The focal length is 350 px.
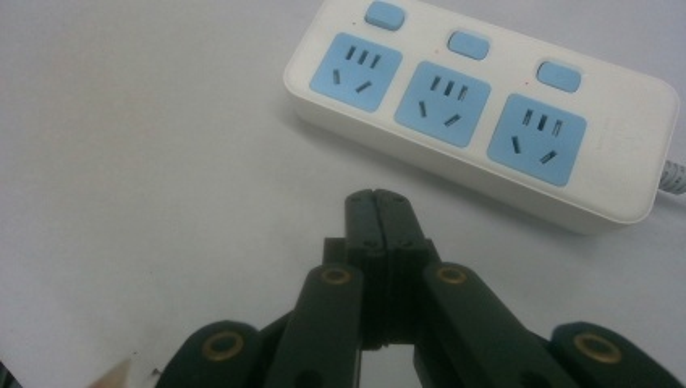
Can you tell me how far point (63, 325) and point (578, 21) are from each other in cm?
31.5

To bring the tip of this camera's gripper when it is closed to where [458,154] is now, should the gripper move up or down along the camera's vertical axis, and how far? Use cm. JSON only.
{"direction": "up", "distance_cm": 2.3}

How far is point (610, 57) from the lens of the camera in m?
0.190

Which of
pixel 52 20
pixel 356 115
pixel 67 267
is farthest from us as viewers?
pixel 52 20

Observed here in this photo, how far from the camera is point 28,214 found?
187 millimetres

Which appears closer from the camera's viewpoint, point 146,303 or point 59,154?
point 146,303

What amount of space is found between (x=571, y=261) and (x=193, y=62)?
8.93 inches

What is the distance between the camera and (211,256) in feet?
0.574

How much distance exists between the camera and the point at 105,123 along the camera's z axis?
19.8 cm

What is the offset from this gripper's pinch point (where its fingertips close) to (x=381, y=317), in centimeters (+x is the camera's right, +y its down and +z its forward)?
(0.0, 2.2, -3.1)

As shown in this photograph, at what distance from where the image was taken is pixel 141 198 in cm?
18.5

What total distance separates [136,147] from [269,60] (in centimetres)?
8.8

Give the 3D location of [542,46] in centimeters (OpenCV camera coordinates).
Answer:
(9.2, -6.8, 16.0)

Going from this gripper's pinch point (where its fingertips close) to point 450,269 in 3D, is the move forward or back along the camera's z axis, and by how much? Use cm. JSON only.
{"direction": "back", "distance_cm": 3.7}

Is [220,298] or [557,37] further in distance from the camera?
[557,37]

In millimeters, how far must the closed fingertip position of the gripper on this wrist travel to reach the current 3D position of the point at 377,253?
31

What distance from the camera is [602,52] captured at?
191 mm

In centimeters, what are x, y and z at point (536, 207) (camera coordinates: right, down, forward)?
(8.7, 0.6, 15.7)

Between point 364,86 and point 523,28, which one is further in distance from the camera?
point 523,28

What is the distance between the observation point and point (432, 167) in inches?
6.58

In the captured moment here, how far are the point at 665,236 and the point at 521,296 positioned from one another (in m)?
0.074

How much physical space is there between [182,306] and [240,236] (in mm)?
43

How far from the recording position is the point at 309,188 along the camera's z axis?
0.594ft

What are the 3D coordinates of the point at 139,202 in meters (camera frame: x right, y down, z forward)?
(-0.107, 0.005, 0.185)

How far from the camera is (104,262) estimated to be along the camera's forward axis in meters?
0.177

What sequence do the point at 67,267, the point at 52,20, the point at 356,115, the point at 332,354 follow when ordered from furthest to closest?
the point at 52,20, the point at 67,267, the point at 356,115, the point at 332,354

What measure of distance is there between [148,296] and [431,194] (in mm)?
149
